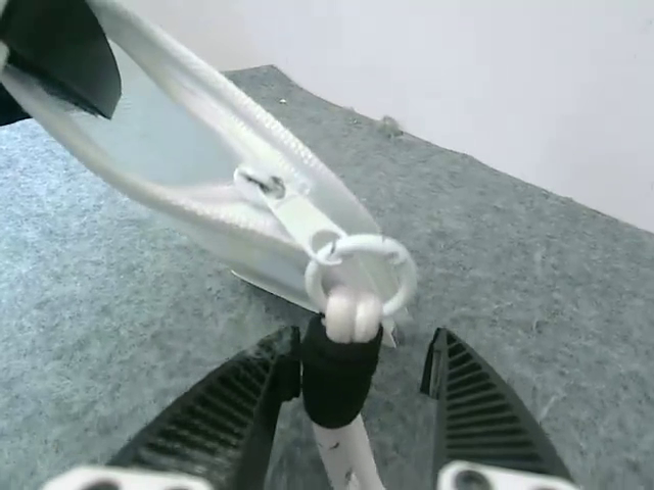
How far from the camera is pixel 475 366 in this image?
0.359 ft

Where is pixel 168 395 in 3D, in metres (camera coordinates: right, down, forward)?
(-0.096, 0.085, 0.263)

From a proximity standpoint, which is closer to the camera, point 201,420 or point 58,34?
point 201,420

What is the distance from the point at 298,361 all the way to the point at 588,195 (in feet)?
1.368

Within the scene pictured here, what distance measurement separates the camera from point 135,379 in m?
0.270

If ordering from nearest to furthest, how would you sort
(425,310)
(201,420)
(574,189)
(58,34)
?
(201,420), (58,34), (425,310), (574,189)

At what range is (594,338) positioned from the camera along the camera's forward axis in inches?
12.39

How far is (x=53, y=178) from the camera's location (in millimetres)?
441

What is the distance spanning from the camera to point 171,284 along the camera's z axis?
334mm

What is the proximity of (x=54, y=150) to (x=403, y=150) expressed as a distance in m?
0.371

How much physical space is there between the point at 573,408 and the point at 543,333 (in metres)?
0.057

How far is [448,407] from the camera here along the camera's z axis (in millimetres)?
95

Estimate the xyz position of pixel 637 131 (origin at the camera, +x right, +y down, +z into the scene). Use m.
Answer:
(0.255, -0.098, 0.393)

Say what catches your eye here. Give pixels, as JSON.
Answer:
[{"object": "zip slider", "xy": [271, 186]}, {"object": "white ring", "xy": [360, 267]}]

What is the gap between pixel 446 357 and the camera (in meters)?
0.113

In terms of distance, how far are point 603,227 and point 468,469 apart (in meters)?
0.412

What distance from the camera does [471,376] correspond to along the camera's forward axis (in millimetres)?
105

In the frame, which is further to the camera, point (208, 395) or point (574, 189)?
point (574, 189)
